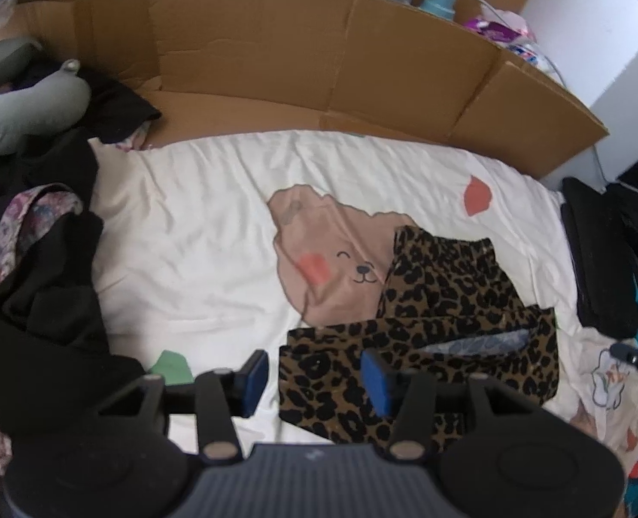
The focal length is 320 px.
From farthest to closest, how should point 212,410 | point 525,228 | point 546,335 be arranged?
1. point 525,228
2. point 546,335
3. point 212,410

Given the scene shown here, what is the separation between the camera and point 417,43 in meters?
0.350

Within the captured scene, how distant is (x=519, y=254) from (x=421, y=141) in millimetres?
252

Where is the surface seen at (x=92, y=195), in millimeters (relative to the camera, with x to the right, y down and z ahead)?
(-270, -80, 301)

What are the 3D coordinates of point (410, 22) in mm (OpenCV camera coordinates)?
(122, -321, 324)

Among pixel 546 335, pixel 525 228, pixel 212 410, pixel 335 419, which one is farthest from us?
pixel 525 228

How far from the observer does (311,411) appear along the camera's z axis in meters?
0.286

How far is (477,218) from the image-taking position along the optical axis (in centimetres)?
44.0

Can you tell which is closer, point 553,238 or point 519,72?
point 519,72

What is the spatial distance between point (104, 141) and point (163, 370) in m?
0.317

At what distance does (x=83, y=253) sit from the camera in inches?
10.48

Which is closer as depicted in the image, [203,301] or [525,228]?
[203,301]

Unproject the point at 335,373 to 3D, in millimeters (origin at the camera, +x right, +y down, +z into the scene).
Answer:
(16, 115, 301)

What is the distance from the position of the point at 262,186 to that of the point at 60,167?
0.823 ft

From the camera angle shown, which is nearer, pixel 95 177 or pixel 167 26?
pixel 95 177

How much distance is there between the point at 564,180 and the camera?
498 millimetres

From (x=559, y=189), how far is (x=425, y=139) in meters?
0.343

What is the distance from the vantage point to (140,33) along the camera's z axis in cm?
34.8

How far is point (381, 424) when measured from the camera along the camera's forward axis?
0.932 feet

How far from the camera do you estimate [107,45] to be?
349mm

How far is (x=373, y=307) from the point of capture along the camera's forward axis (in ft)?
1.153

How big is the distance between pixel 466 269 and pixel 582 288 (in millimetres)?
299

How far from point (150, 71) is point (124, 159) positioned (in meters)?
0.217
